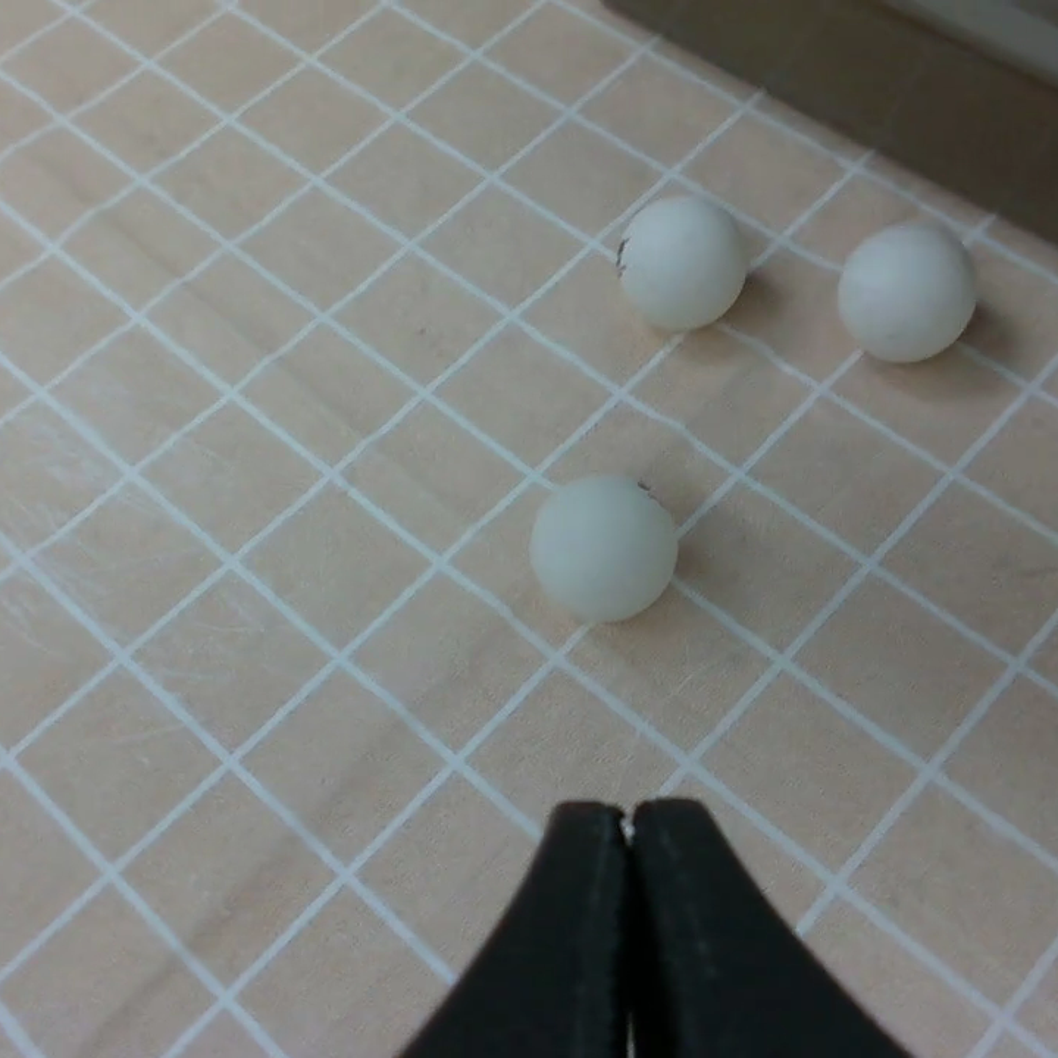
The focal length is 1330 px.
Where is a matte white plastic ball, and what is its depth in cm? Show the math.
Position in the image: (604, 545)
Endpoints: (551, 496), (655, 600)
Apparent size = √((655 − 551)² + (600 − 496)²) = 147 px
True size ≈ 3.9 cm
Distance from the camera = focal length × true size ÷ apparent size = 1330 × 3.9 ÷ 147 = 35.3 cm
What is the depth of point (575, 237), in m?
0.446
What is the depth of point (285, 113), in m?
0.487
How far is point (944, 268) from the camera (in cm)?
38.3
